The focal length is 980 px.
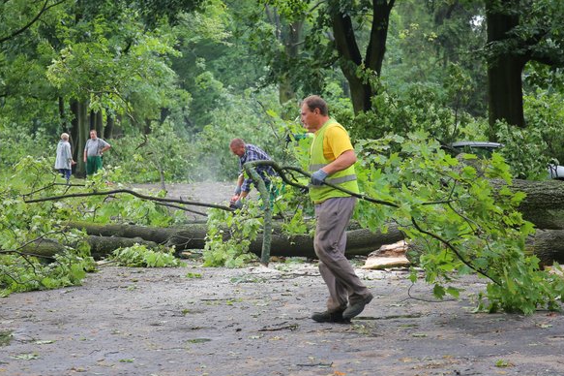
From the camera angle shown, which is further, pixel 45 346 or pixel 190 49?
pixel 190 49

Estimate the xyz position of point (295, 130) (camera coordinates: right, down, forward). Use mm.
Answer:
(172, -731, 12497)

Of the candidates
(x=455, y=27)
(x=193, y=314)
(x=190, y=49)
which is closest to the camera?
(x=193, y=314)

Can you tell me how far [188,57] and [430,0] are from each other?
31592mm

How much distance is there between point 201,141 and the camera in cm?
4512

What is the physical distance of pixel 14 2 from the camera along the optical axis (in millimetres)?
28516

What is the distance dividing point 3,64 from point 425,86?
1824cm

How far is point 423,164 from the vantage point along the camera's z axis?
8.80m

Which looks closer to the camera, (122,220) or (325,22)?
(122,220)

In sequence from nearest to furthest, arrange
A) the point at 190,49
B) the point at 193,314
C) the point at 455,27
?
the point at 193,314, the point at 455,27, the point at 190,49

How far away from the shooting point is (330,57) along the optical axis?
2330 centimetres

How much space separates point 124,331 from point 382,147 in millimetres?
3139

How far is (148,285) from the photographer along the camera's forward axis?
12.3m

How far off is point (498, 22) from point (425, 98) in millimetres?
3040

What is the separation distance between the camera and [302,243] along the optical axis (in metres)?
14.4

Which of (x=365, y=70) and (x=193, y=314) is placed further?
(x=365, y=70)

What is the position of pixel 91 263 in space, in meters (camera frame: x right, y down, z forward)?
(-2.61, 1.03, 13.45)

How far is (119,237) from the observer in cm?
1527

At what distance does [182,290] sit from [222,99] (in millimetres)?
50076

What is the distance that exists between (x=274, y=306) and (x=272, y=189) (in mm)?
2663

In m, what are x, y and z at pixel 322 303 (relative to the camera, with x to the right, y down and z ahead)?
(0.42, 1.18, 10.04)

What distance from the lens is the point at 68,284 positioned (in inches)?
489

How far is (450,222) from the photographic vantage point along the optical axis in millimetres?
8663
